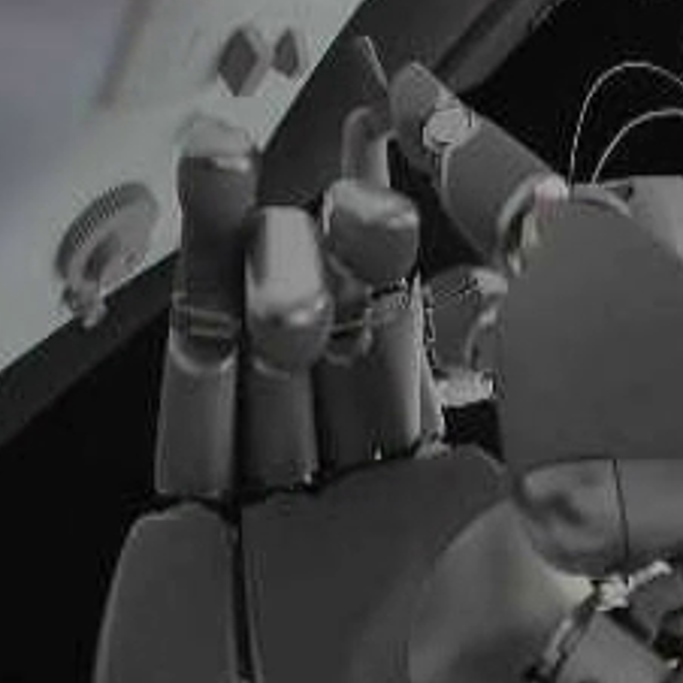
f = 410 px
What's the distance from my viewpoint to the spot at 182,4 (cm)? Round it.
That's 12 centimeters.
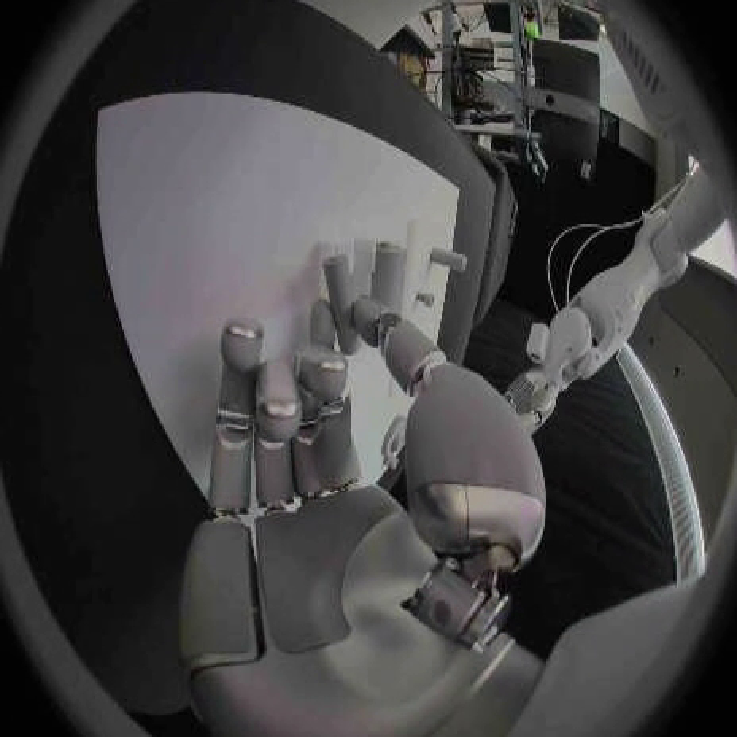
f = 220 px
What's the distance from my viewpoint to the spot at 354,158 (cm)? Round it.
That's 12 centimeters.
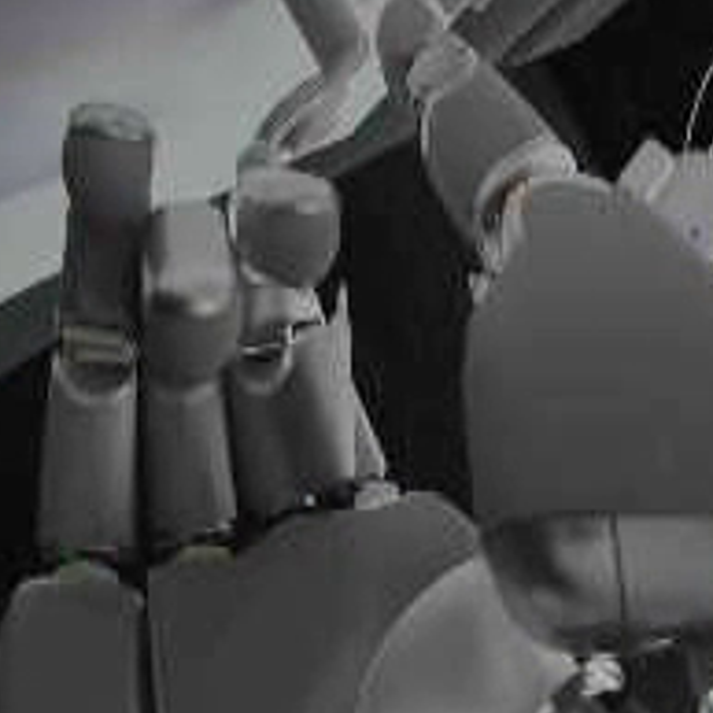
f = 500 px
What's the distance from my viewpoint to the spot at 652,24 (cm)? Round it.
That's 250 centimeters.
